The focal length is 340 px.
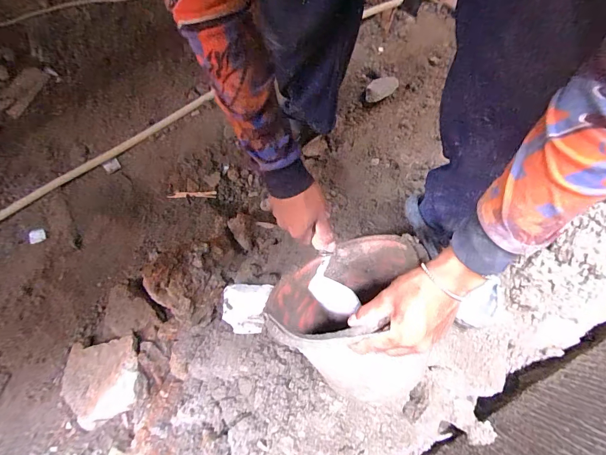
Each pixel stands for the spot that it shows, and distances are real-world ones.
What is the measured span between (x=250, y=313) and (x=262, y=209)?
0.370 meters

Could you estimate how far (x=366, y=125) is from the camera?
1025mm

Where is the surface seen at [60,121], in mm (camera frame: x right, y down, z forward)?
(-755, -330, 1058)

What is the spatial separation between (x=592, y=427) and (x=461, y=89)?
1.694 ft

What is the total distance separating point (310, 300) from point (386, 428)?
0.777 ft

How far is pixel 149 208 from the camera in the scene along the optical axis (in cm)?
103.5

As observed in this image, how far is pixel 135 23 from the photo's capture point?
1.171 metres

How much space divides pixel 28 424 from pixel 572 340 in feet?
4.465

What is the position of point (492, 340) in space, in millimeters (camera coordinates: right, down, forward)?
(377, 225, 677)

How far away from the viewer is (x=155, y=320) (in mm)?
885

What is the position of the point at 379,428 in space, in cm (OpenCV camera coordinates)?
(12.4, 32.4, 54.7)

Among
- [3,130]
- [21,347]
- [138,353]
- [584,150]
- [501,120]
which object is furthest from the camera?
[3,130]

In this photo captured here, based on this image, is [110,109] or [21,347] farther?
[110,109]

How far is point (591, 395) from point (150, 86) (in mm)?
1341

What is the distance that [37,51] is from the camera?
1.078m

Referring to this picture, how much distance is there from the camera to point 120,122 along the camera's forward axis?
1084 mm

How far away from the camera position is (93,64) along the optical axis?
110.5 cm

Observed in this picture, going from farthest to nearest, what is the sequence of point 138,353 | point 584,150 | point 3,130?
point 3,130
point 138,353
point 584,150

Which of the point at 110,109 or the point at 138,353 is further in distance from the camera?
the point at 110,109

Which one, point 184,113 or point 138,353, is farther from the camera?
point 184,113

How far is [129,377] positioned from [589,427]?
2.913ft

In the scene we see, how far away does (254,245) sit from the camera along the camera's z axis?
2.696 feet

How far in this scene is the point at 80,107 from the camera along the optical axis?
109.7cm
